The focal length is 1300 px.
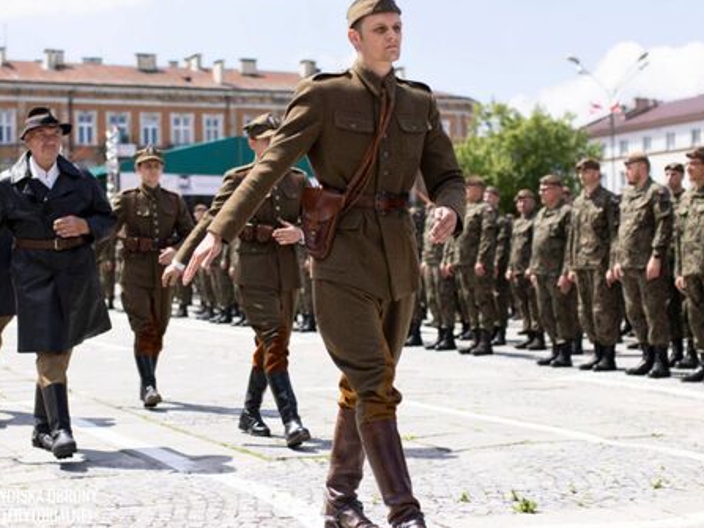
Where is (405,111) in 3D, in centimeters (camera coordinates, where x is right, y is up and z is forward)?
(22, 61, 521)

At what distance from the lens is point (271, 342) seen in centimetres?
829

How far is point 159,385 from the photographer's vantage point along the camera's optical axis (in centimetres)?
1190

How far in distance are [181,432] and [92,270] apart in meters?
1.46

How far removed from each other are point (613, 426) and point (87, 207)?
3.77 metres

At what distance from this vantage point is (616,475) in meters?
6.70

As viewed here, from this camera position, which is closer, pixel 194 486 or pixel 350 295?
pixel 350 295

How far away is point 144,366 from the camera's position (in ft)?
34.0

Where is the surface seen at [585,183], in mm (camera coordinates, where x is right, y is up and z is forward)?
(2446, 843, 13595)

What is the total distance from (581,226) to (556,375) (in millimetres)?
1814

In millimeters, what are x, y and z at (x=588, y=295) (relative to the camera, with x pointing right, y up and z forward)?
(2489, -332, 13638)

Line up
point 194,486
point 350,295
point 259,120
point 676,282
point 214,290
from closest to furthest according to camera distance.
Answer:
point 350,295, point 194,486, point 259,120, point 676,282, point 214,290

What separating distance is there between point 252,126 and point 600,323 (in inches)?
252

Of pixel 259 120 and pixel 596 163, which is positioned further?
pixel 596 163

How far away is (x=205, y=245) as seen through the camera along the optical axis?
4936 mm

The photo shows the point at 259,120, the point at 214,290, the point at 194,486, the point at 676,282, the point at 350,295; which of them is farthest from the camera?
the point at 214,290

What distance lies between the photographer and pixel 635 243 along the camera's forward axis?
42.0 ft

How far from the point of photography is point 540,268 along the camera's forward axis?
14662 millimetres

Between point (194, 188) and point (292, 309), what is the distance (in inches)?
1159

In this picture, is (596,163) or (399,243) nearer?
(399,243)

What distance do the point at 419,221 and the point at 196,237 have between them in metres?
12.7

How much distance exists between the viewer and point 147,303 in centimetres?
1038

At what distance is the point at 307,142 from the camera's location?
513cm
